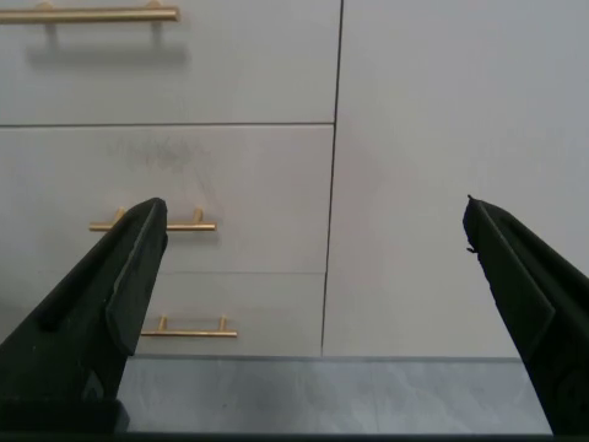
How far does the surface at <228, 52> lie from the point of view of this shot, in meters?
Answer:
I'd estimate 0.342 meters.
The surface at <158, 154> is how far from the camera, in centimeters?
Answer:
41.1 centimeters.
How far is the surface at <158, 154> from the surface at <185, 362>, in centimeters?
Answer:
That's roughly 49.5 centimeters.
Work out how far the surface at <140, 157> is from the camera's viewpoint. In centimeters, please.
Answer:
I'd say 41.5 centimeters.
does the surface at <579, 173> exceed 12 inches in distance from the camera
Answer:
Yep.
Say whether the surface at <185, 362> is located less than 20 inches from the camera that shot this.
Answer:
Nope.
